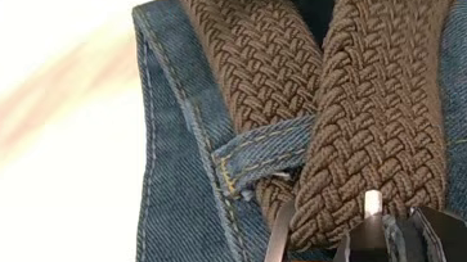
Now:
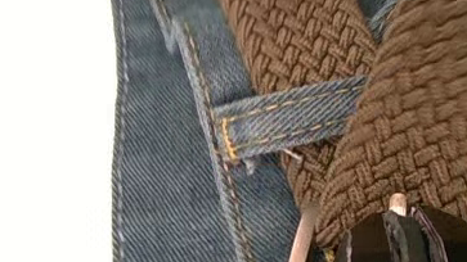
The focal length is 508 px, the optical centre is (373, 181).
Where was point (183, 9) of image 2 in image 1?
[199, 92]
